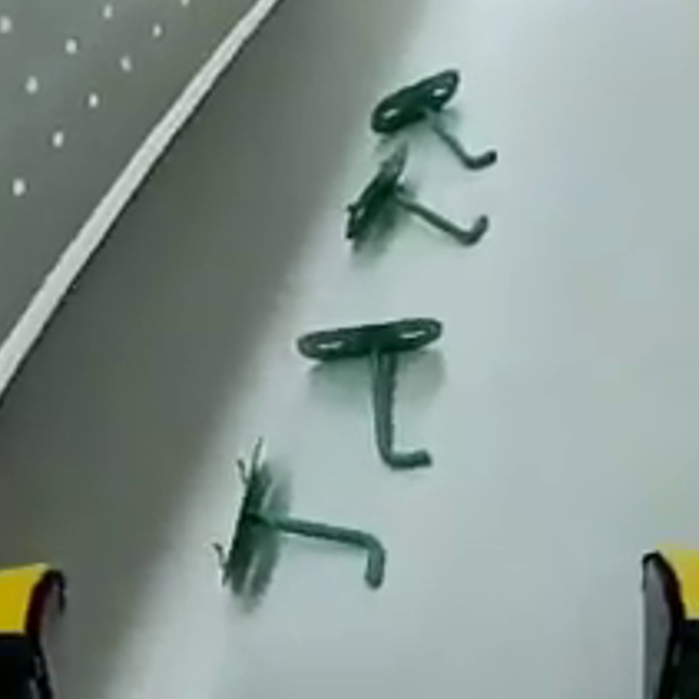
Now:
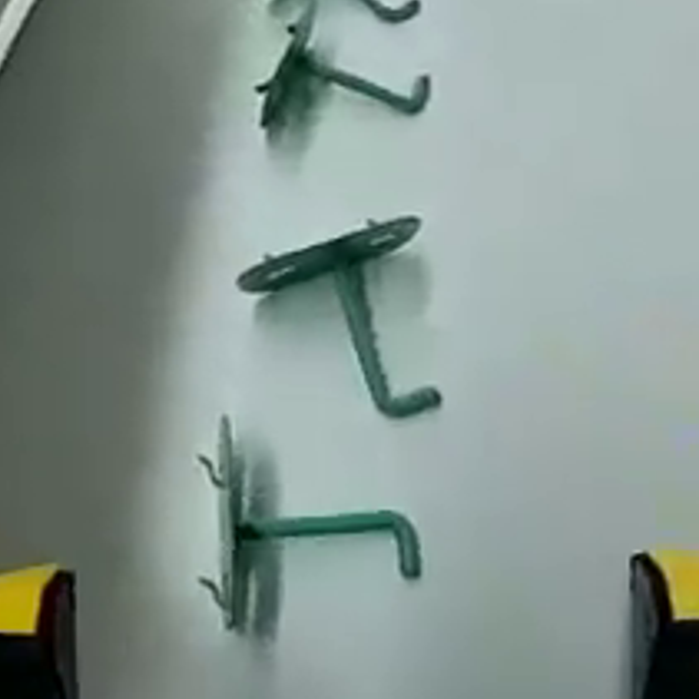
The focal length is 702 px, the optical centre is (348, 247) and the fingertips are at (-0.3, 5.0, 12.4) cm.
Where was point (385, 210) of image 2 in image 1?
[427, 315]
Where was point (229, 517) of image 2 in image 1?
[244, 506]
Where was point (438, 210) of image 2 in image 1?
[466, 317]
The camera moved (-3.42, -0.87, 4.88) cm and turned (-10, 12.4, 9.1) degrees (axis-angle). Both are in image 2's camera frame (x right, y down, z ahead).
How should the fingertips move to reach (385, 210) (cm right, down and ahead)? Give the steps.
Match in image 1: (427, 315)
Lens distortion: small
With the camera's turn undone = (427, 315) rotated by (10, -12.4, -9.1) degrees = (275, 191)
Parallax in x = 275 − 385 = -110 px
Pixels from centre = 275 − 348 = -73 px
Depth = (focal length × move right − pixels from centre × move ahead) ÷ parallax = (702 × (-3.42) − (-73) × 4.88) ÷ (-110) = (-2400.84 − (-356.24)) ÷ (-110) = -2044.6 ÷ (-110) = 18.6 cm
Right of the camera = (x − centre x) × depth ÷ focal length = (385 − 348) × 18.6 ÷ 702 = 1.0 cm
Down from the camera = (y − centre y) × depth ÷ focal length = (210 − 247) × 18.6 ÷ 702 = -1.0 cm
From the fingertips = (right, down, depth) − fingertips = (1.0, -1.0, 18.6) − (-0.3, 5.0, 12.4) = (1.3, -6.0, 6.2) cm
Is that point where the fingertips would close? no
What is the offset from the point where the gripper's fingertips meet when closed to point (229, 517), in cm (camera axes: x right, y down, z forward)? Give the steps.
Match in image 1: (244, 506)
Lens distortion: large, but it has little effect on this depth
With the camera's turn undone = (244, 506) rotated by (10, -12.4, -9.1) degrees = (125, 408)
Parallax in y = 408 − 517 = -109 px
Pixels from centre = 408 − 247 = 161 px
Depth = (focal length × move down − pixels from centre × move ahead) ÷ parallax = (702 × (-0.87) − 161 × 4.88) ÷ (-109) = (-610.74 − 785.68) ÷ (-109) = -1396.42 ÷ (-109) = 12.8 cm
Right of the camera ≈ -2.3 cm
Down from the camera ≈ 5.2 cm
From the fingertips = (right, down, depth) − fingertips = (-2.3, 5.2, 12.8) − (-0.3, 5.0, 12.4) = (-2.0, 0.2, 0.4) cm
Is that point where the fingertips would close? maybe
